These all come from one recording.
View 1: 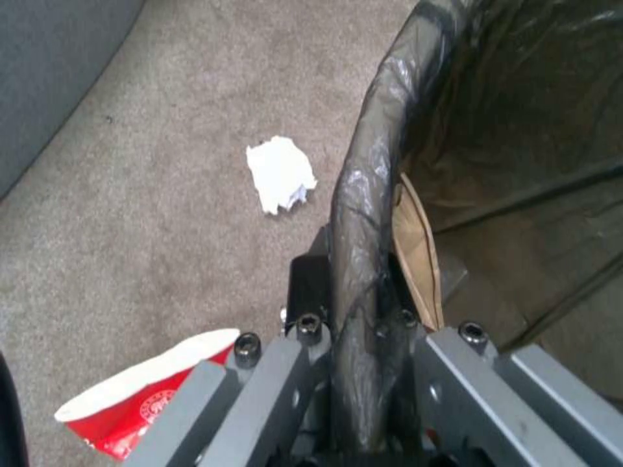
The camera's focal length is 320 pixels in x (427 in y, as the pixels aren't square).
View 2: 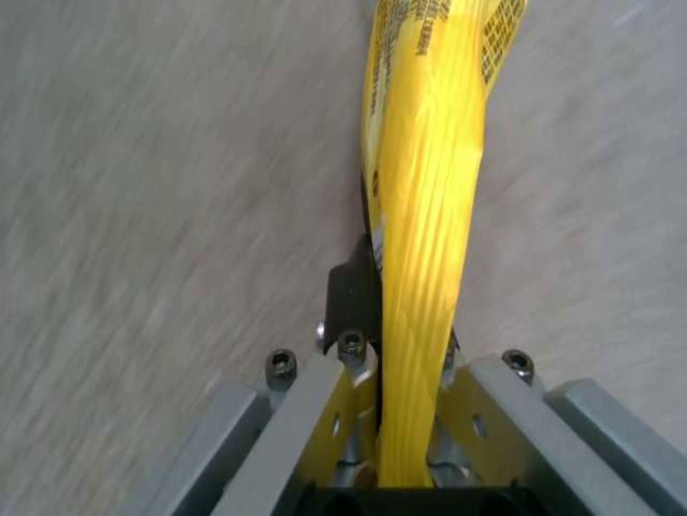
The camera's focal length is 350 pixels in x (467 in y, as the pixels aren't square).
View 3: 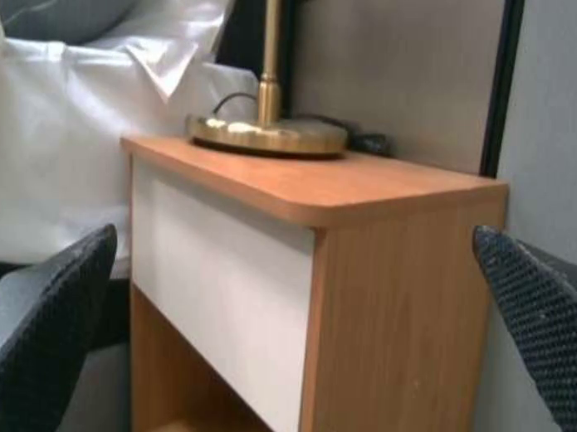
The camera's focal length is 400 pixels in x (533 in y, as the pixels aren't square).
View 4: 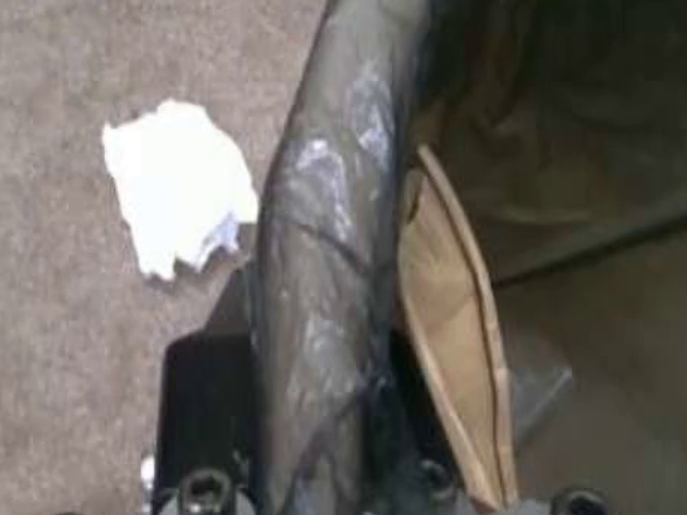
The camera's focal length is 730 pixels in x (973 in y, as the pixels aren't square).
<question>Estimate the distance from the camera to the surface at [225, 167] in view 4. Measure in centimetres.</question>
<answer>50.5</answer>
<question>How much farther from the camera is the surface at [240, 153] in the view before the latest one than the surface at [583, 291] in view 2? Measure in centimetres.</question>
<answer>28.5</answer>
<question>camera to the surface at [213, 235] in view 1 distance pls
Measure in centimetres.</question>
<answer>46.5</answer>
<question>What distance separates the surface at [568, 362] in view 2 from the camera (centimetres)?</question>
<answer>18.5</answer>
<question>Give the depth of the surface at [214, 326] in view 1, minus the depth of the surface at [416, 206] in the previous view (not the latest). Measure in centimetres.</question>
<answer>7.1</answer>
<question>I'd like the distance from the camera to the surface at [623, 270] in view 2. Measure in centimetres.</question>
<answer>20.5</answer>
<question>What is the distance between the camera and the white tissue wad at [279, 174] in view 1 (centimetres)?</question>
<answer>49.3</answer>
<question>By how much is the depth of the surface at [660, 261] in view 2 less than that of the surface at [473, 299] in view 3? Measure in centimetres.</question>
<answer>24.0</answer>
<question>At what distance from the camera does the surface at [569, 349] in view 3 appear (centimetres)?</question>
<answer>8.8</answer>
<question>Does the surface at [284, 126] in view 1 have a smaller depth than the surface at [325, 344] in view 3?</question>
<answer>No</answer>
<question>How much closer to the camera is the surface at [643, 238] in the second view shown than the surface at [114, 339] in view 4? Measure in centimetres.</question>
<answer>24.3</answer>
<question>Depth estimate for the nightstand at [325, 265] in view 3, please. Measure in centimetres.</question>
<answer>28.4</answer>
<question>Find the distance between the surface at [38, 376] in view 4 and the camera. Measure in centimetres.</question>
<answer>43.5</answer>
